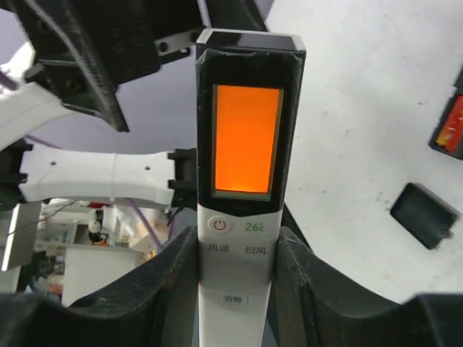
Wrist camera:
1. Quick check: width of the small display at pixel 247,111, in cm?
1.8
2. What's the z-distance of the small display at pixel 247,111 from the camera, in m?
0.099
